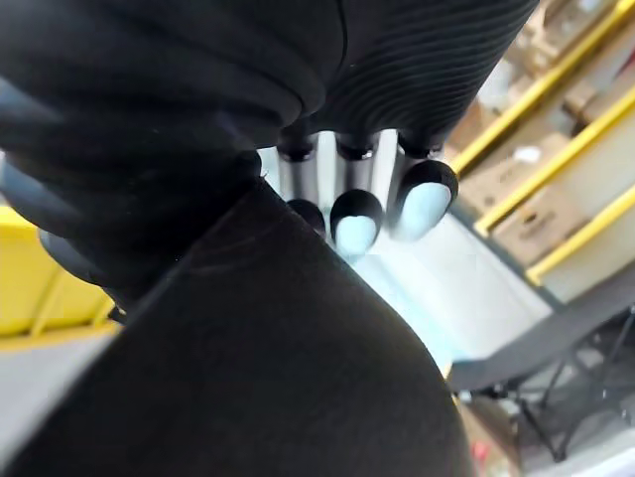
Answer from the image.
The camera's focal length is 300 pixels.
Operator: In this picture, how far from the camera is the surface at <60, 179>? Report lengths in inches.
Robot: About 1.8 inches.
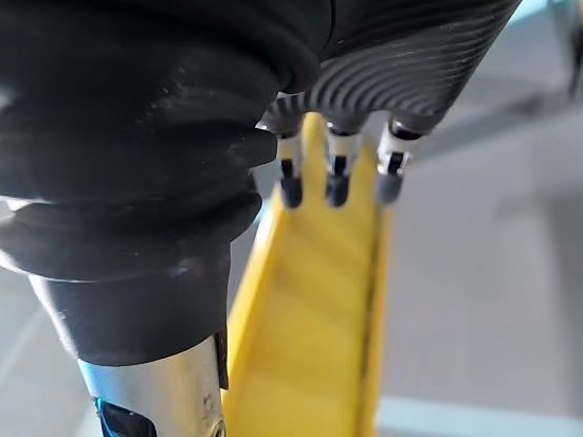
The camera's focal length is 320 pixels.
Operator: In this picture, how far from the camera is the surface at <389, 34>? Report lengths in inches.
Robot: About 2.6 inches.
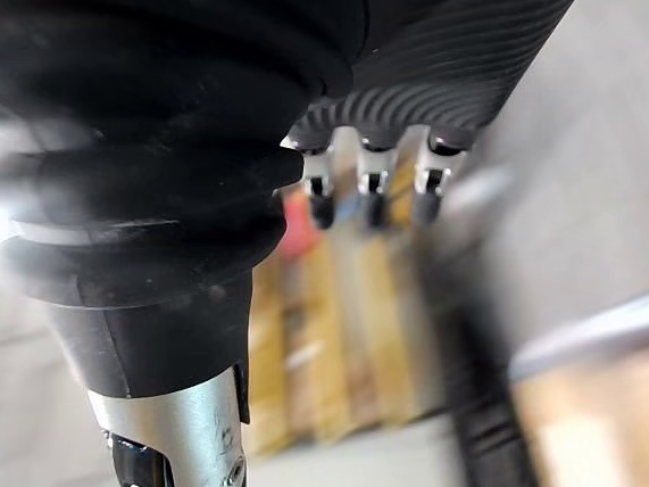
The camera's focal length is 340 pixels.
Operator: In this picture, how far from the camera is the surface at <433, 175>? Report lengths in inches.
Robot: About 6.0 inches.
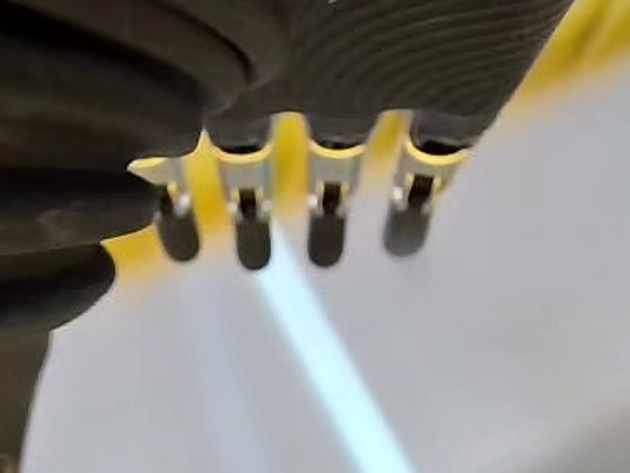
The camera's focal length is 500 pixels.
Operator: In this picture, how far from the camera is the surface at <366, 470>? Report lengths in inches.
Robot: About 29.0 inches.
